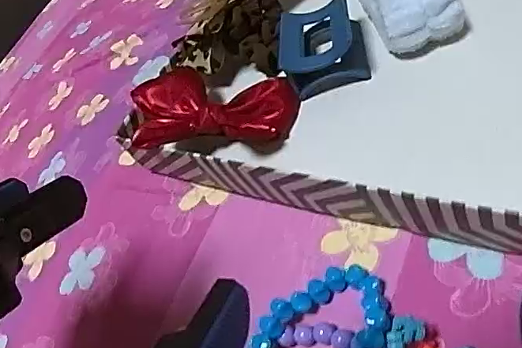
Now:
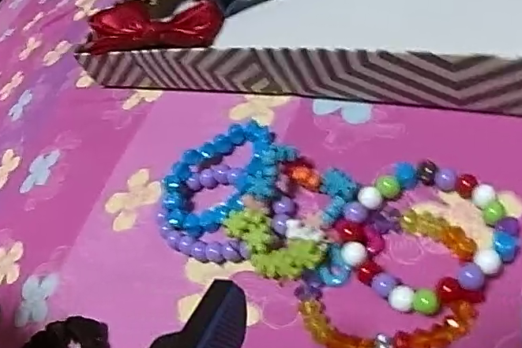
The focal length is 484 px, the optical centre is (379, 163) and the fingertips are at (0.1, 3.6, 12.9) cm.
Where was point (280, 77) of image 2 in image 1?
[391, 215]
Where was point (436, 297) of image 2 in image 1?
out of view
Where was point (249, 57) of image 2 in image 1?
[356, 192]
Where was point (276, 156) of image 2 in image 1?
[402, 337]
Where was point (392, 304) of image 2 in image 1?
out of view
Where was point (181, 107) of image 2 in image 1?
[255, 223]
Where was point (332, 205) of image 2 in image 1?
out of view
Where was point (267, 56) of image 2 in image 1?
[380, 196]
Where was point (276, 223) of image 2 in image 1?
out of view
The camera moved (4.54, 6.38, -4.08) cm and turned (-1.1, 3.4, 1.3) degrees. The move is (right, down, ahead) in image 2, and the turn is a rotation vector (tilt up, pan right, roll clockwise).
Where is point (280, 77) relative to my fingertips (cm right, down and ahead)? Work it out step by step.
In image 1: (391, 215)
Lens distortion: small
With the camera's turn undone = (391, 215) rotated by (1.1, -3.4, -1.3) degrees = (363, 206)
Disparity in y = 206 - 77 = 129 px
Pixels from centre = 206 - 163 = 43 px
Depth = (focal length × move down - pixels from centre × move ahead) / disparity = (484 × 6.38 - 43 × (-4.08)) / 129 = (3087.92 - (-175.44)) / 129 = 3263.36 / 129 = 25.3 cm
Right of the camera ≈ -5.3 cm
Down from the camera ≈ -4.6 cm
From the fingertips = (right, down, depth) - fingertips = (-5.3, -4.6, 25.3) - (0.1, 3.6, 12.9) = (-5.4, -8.2, 12.4) cm
Would the fingertips close on that exact spot? no
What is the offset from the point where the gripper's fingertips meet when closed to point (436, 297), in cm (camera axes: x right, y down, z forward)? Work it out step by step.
In image 1: out of view, so can't triangulate
Estimated depth ≈ 16.7 cm
Right of the camera ≈ 2.0 cm
Down from the camera ≈ 4.8 cm
From the fingertips = (right, down, depth) - fingertips = (2.0, 4.8, 16.7) - (0.1, 3.6, 12.9) = (1.9, 1.2, 3.8) cm
Would the fingertips close on that exact spot? no
